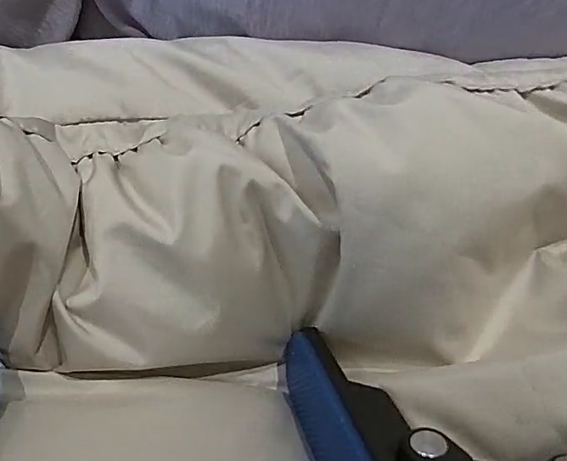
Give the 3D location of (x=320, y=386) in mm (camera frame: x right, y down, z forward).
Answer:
(8, 29, 97)

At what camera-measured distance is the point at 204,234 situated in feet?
0.336

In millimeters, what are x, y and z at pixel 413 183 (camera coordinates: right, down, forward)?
(27, -9, 104)

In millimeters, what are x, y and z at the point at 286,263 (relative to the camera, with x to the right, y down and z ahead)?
(1, 7, 109)

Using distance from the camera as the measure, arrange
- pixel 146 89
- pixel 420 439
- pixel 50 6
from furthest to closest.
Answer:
pixel 50 6 > pixel 146 89 > pixel 420 439

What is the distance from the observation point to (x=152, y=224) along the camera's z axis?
0.103 meters

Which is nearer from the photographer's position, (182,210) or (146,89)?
(182,210)

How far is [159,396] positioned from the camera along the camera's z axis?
0.103 metres

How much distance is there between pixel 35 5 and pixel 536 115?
159mm

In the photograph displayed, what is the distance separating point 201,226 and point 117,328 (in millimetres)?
27

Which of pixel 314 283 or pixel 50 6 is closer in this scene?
pixel 314 283

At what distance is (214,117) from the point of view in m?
0.122

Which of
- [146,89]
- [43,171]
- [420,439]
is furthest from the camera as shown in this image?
[146,89]

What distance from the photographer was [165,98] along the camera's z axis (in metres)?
0.124

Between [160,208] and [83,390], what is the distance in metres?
0.042

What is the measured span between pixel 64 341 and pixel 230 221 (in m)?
0.044

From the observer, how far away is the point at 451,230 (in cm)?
10.4

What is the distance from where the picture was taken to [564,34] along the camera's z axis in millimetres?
127

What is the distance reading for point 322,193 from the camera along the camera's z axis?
10.8 cm

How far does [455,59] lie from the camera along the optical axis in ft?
0.456

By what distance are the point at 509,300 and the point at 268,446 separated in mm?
63

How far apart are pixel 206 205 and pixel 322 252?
1.02 inches
